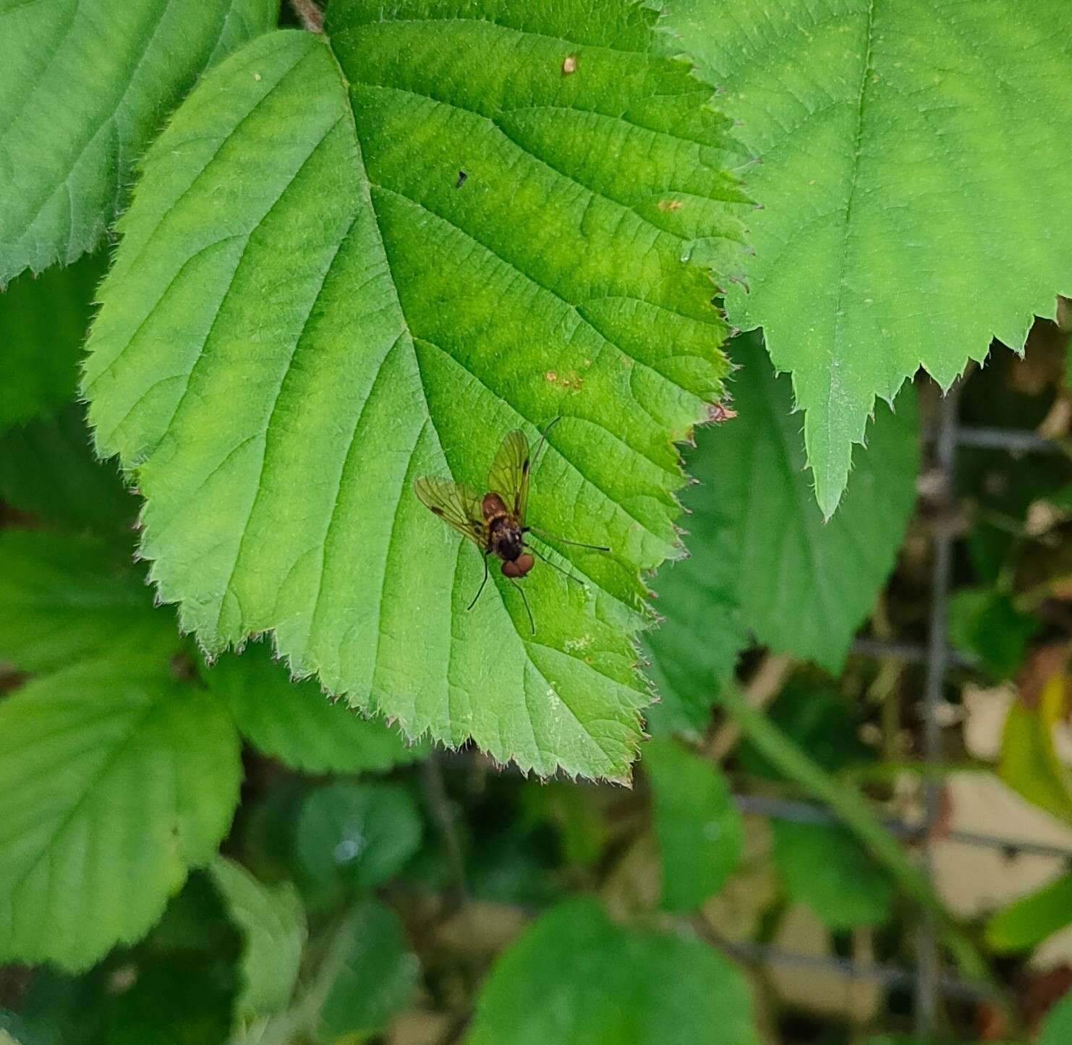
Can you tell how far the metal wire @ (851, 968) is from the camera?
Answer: about 8.0 in
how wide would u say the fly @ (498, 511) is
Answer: about 0.4 in
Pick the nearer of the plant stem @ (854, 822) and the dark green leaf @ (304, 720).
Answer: the dark green leaf
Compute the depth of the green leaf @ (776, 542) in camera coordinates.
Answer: about 5.8 in
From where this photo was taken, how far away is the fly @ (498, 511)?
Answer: about 4.1 in
